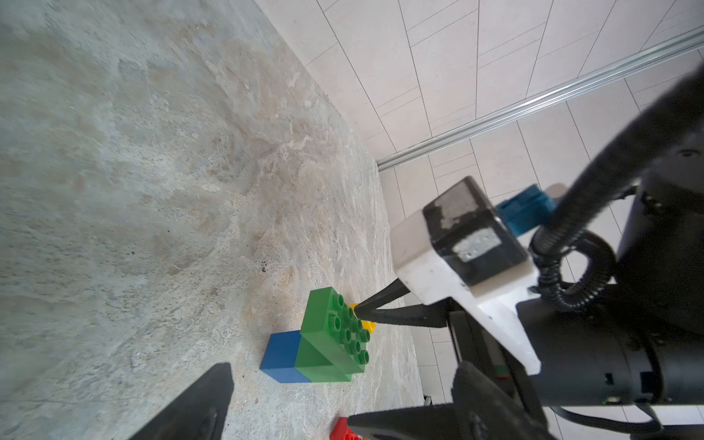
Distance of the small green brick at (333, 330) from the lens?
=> 16.1cm
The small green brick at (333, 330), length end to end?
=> 5.9cm
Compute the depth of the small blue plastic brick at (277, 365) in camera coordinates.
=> 20.3cm
